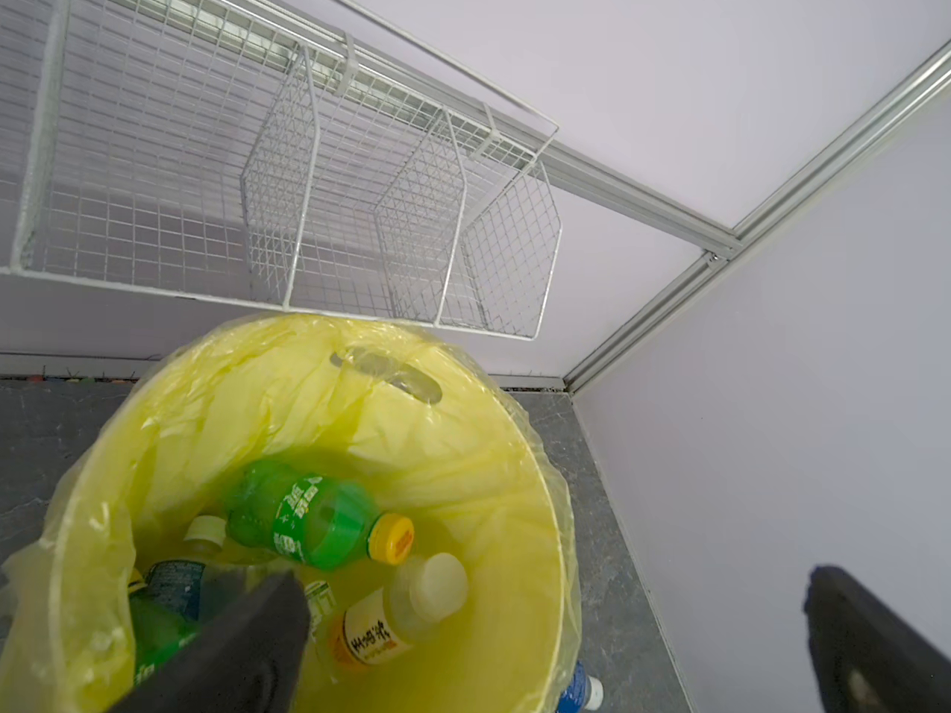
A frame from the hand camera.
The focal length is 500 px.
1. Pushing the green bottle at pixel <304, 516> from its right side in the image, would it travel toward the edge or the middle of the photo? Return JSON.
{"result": "the edge"}
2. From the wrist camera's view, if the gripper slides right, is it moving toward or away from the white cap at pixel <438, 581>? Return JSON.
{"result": "away from"}
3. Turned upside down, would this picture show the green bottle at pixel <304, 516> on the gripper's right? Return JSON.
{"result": "yes"}
